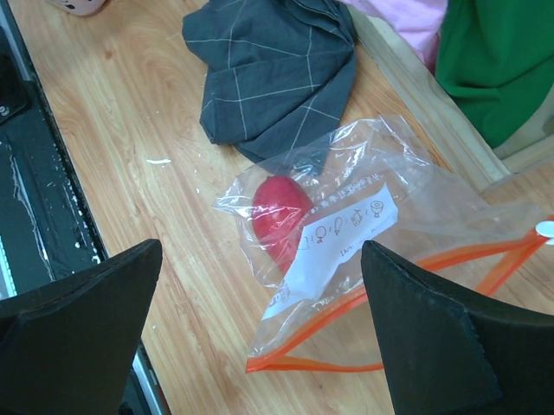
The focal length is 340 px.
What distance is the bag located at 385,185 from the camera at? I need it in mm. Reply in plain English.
The camera is 256 millimetres from the bag located at 385,185.
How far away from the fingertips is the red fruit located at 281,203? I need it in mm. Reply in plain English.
Close to 178 millimetres.
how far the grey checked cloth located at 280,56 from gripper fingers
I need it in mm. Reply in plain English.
The fingertips are 326 millimetres from the grey checked cloth located at 280,56.
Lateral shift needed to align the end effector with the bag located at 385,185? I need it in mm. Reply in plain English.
91 millimetres to the right, more or less.
